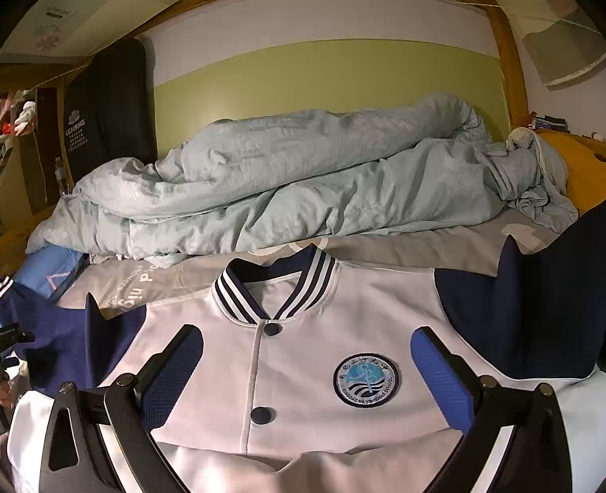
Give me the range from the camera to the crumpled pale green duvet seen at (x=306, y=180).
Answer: 462 mm
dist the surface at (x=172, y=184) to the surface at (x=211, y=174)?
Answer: 91 mm
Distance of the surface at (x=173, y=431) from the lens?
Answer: 153 mm
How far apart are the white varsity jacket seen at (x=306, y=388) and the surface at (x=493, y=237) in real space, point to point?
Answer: 421 mm
